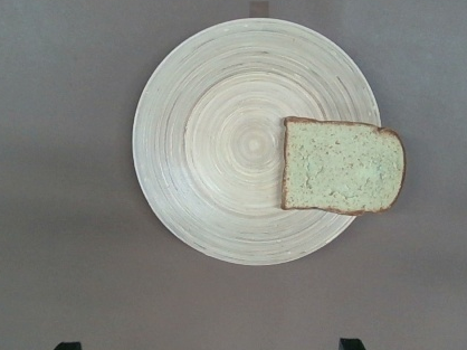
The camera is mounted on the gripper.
The bread at x=344, y=168 sits on which side of the fingers, left or right? -> right
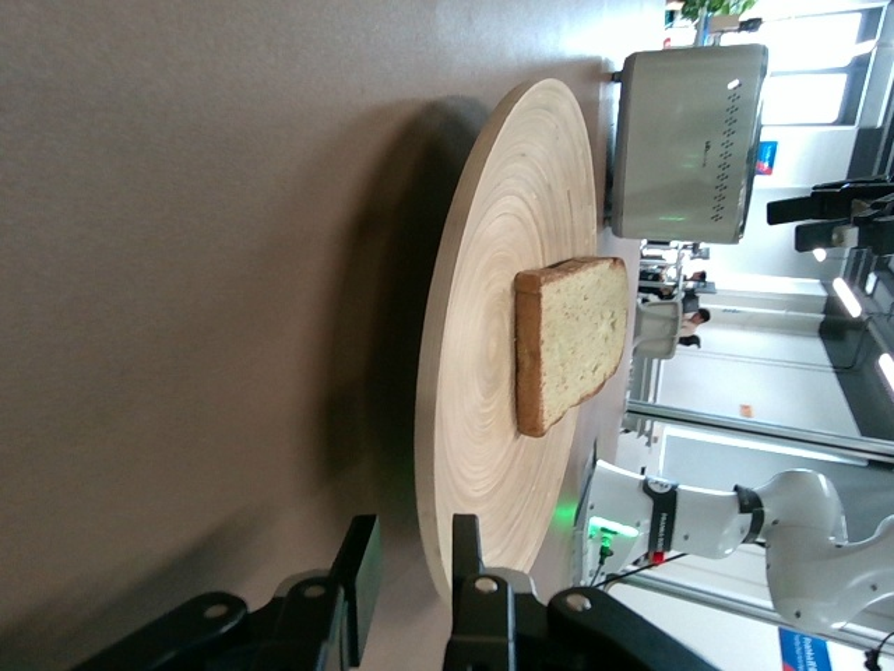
The bread at x=569, y=301 sits on which side of the fingers, left or right? -> right
